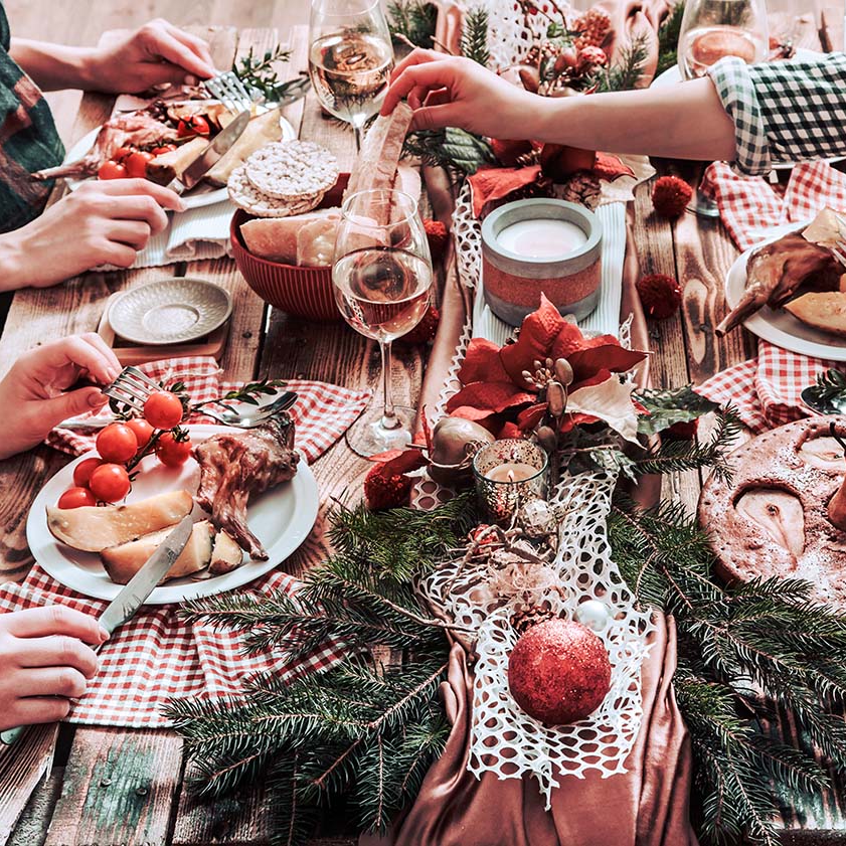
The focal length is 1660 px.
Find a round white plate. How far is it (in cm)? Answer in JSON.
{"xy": [154, 479], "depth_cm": 137.6}
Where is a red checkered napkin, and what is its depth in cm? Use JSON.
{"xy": [158, 631], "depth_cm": 127.5}
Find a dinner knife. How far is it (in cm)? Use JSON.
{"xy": [133, 594], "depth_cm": 126.7}
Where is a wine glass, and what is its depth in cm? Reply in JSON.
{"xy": [381, 294], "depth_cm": 137.2}
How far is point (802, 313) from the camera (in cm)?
150.2
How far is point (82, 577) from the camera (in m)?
1.30
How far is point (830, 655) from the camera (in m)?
1.20
